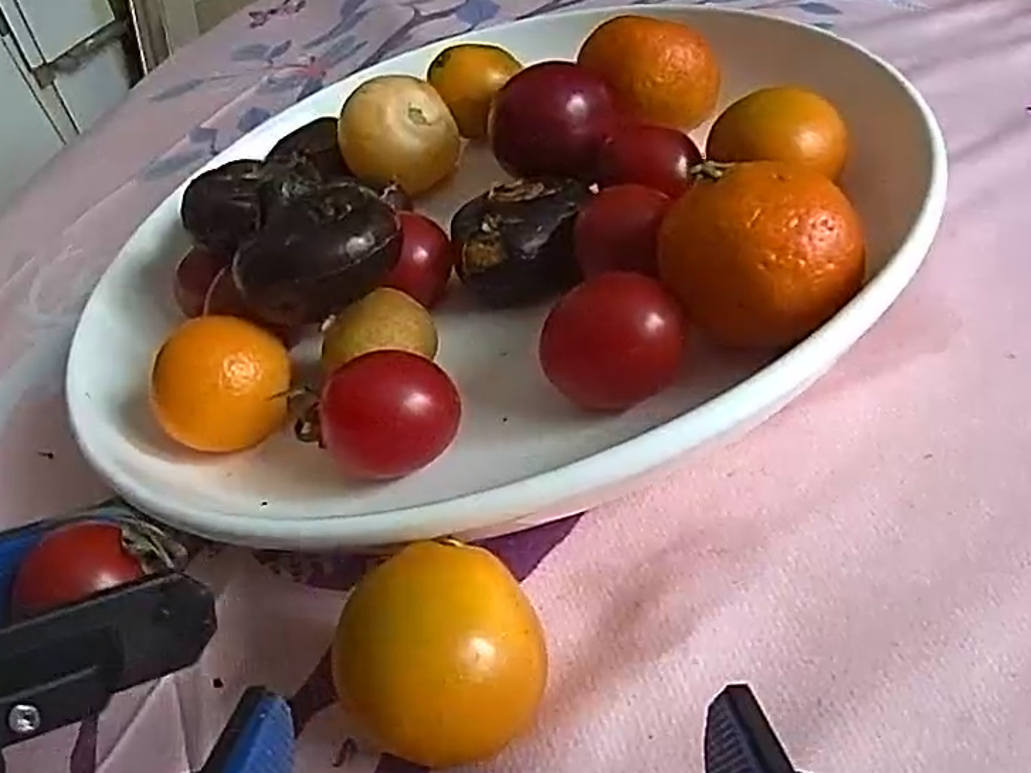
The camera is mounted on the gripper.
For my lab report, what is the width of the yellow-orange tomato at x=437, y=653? 3.5 cm
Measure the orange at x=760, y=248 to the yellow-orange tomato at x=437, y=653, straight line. 10.2 cm
